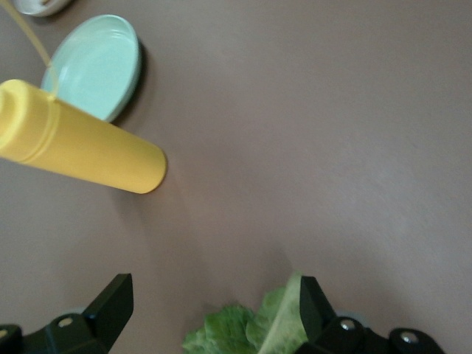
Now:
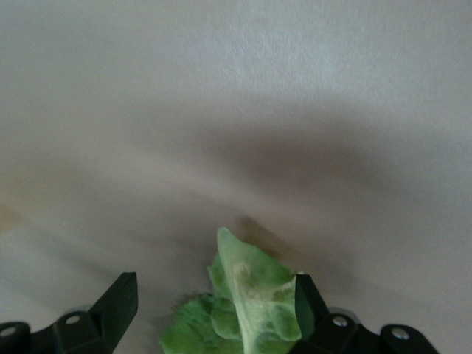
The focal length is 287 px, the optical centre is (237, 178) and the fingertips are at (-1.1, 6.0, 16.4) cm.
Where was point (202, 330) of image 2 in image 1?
[232, 328]
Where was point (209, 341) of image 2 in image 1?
[232, 339]
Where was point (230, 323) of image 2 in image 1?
[257, 334]
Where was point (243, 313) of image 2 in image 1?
[275, 327]
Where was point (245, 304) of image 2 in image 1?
[281, 322]
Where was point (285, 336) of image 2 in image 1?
out of view
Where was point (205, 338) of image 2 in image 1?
[231, 335]
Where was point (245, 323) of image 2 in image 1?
[272, 334]
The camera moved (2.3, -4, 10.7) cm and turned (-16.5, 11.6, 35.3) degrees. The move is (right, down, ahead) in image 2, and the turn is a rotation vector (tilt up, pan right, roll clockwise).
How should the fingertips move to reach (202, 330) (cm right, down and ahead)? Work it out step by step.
Match in image 1: (232, 328)
Lens distortion: small
Corrected for the turn = (232, 328) rotated by (16.5, -11.6, -35.3) degrees = (236, 233)
Disparity in y = 233 - 330 = -97 px
Pixels from centre = 233 - 178 = 55 px
Depth = (focal length × move down - pixels from centre × move ahead) / disparity = (287 × (-4) - 55 × 10.7) / (-97) = (-1148 - 588.5) / (-97) = -1736.5 / (-97) = 17.9 cm
Right of the camera = (x - centre x) × depth / focal length = (202 - 237) × 17.9 / 287 = -2.2 cm
Down from the camera = (y - centre y) × depth / focal length = (330 - 178) × 17.9 / 287 = 9.5 cm
Offset = (right, down, depth) - fingertips = (-2.2, 9.5, 17.9) - (-1.1, 6.0, 16.4) = (-1.1, 3.5, 1.5) cm
Is that point where the fingertips would close? no
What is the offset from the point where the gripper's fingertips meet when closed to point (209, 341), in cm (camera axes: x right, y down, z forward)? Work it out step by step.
Match in image 1: (232, 339)
Lens distortion: small
Corrected for the turn = (232, 339) rotated by (16.5, -11.6, -35.3) degrees = (241, 240)
Disparity in y = 240 - 341 = -101 px
Pixels from centre = 240 - 178 = 62 px
Depth = (focal length × move down - pixels from centre × move ahead) / disparity = (287 × (-4) - 62 × 10.7) / (-101) = (-1148 - 663.4) / (-101) = -1811.4 / (-101) = 17.9 cm
Right of the camera = (x - centre x) × depth / focal length = (209 - 237) × 17.9 / 287 = -1.7 cm
Down from the camera = (y - centre y) × depth / focal length = (341 - 178) × 17.9 / 287 = 10.2 cm
Offset = (right, down, depth) - fingertips = (-1.7, 10.2, 17.9) - (-1.1, 6.0, 16.4) = (-0.6, 4.2, 1.5) cm
Is that point where the fingertips would close? no
